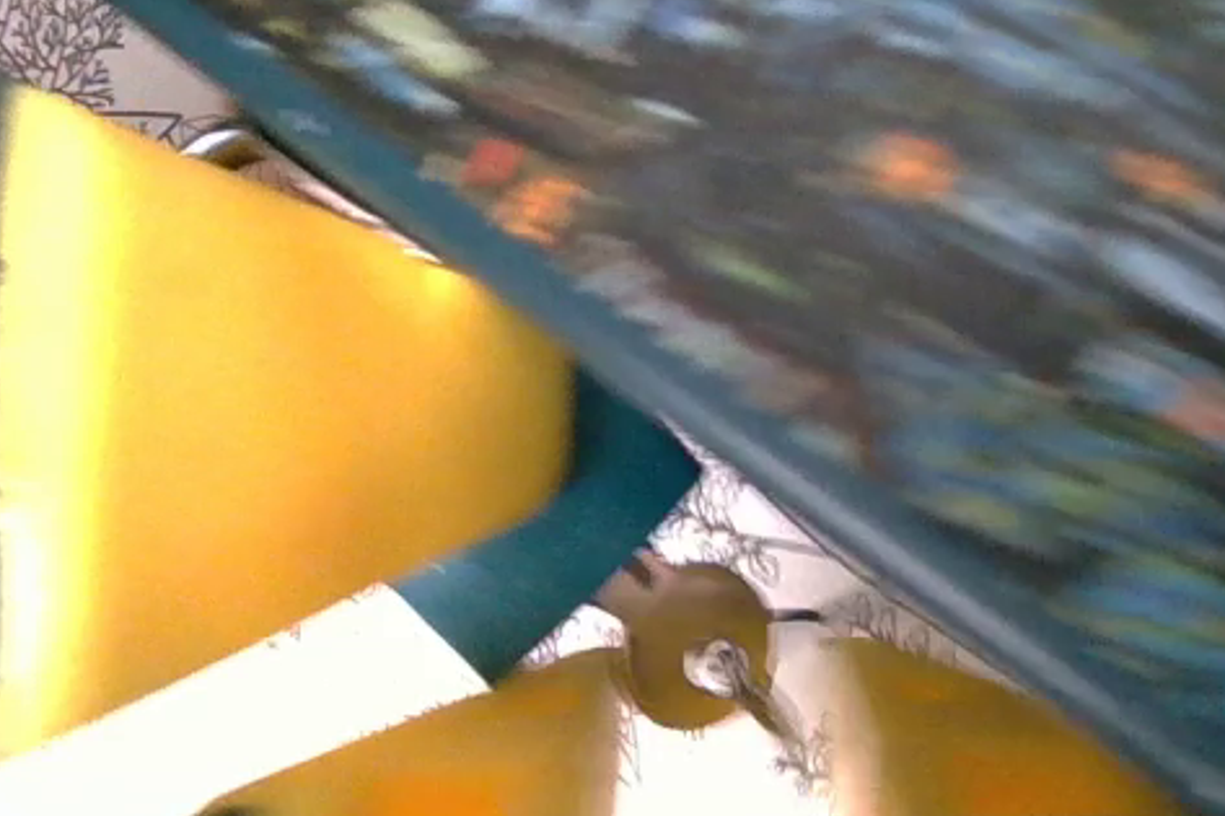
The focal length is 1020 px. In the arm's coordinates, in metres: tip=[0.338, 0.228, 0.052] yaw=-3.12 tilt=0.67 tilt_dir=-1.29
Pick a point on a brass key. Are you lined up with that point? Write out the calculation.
Brass key: pixel (692, 641)
Going straight down, the gripper lands at: (724, 690)
Gap right in the picture ≈ -0.002 m
Gap up in the picture ≈ 0.004 m
Picture right, in the arm's axes = (cos(yaw), sin(yaw)) = (cos(-3.12), sin(-3.12)) = (-1.000, -0.022)
Picture up, in the arm's axes = (-sin(yaw), cos(yaw)) = (0.022, -1.000)
Move = gap right × picture right + gap up × picture up = -0.002 × (-1.000, -0.022) + 0.004 × (0.022, -1.000) = (0.002, -0.004) m
Target = tip + move = (0.338, 0.228) + (0.002, -0.004) = (0.340, 0.224) m
Length of the move = √(0.002² + (-0.004)²) = 0.004 m
Lined up (within 0.02 m)? 0.004 < 0.02, so yes
